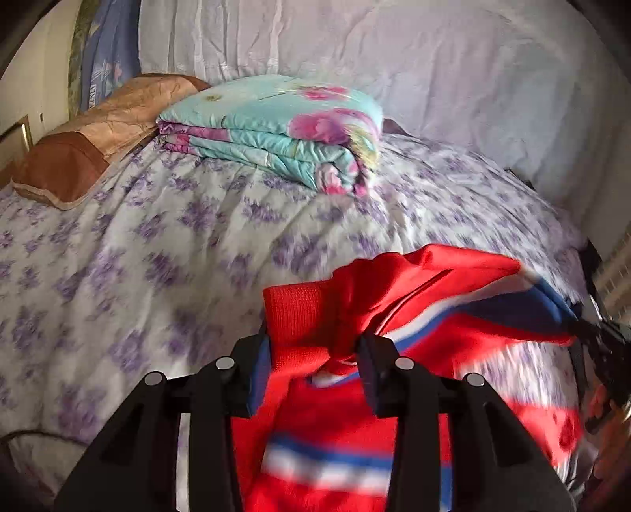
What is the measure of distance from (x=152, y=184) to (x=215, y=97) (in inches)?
9.01

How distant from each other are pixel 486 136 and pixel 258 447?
0.880 metres

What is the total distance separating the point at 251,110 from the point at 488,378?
0.561 meters

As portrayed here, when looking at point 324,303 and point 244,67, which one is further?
point 244,67

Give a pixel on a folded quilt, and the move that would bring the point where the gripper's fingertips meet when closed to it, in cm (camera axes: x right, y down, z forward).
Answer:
[275, 126], offset (-6.2, -25.1, 21.9)

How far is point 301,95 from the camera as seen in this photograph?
1.429 feet

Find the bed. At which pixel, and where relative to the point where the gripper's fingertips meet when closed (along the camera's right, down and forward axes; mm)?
[117, 244], offset (-241, -53, 96)

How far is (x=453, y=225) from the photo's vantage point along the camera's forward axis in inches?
18.18

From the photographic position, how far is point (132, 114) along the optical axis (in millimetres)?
344

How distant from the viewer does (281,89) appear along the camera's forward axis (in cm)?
45.2

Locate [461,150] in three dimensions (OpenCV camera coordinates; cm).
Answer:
(45.5, -33.7, 59.4)

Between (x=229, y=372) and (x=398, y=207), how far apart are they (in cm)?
42.3

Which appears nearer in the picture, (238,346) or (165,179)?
(238,346)

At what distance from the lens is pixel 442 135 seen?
61.2 centimetres

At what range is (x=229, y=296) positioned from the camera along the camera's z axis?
9.16 inches

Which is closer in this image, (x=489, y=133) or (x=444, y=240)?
(x=444, y=240)

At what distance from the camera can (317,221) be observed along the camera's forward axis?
0.335 meters

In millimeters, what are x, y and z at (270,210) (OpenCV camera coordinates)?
(-59, -67, 327)

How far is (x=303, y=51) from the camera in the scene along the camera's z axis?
511 mm

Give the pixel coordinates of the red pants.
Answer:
(413, 299)
